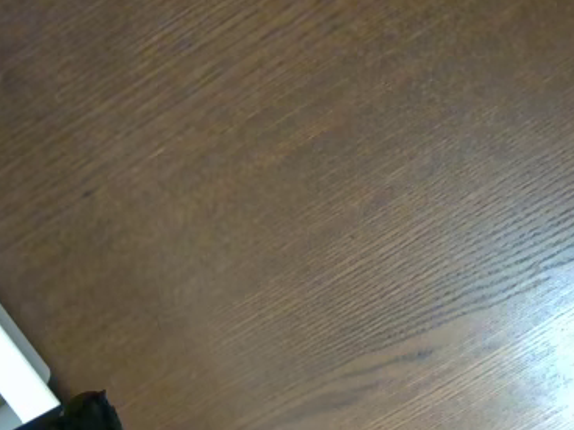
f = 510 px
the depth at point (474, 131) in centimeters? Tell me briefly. Maybe 25.0 cm.
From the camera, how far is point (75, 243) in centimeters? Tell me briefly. Roughly 27.2 cm.
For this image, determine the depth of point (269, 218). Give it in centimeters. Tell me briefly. Depth: 26.4 cm.
